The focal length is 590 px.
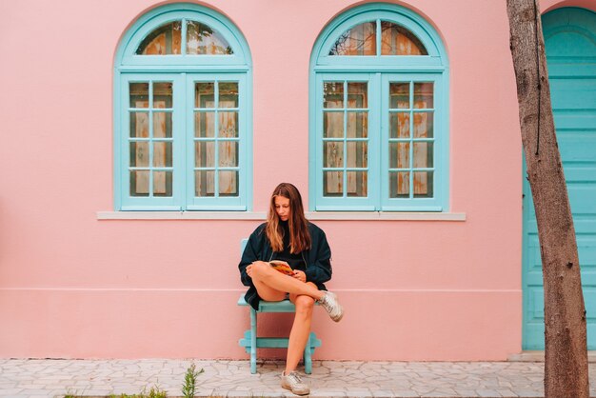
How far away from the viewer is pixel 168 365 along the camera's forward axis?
215 inches

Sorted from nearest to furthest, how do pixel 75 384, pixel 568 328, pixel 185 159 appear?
pixel 568 328 < pixel 75 384 < pixel 185 159

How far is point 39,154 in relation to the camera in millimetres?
5730

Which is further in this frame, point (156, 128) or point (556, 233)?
point (156, 128)

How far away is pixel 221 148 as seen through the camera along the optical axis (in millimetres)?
5875

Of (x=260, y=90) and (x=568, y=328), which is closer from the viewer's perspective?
(x=568, y=328)

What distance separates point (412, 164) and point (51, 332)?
3.86 meters

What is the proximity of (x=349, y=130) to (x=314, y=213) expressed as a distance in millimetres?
915

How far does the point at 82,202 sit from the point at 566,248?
4.31 metres

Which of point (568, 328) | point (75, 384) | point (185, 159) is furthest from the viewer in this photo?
point (185, 159)

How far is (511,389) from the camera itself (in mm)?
4762

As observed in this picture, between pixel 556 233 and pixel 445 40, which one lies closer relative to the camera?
pixel 556 233

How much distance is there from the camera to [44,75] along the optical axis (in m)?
5.70

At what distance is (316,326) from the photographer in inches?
224

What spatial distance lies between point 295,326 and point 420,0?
3290mm

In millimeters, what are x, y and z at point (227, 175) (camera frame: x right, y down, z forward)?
(-705, -232, 5867)

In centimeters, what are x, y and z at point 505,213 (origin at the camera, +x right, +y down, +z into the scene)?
(199, 14, 568)

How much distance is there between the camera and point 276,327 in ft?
18.7

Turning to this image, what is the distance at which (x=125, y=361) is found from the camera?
18.4 feet

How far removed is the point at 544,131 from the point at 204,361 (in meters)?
3.67

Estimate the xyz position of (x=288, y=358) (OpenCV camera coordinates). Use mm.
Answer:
(-81, 1289, 4773)

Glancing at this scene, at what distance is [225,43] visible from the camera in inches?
230

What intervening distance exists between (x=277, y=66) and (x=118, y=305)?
2.76m
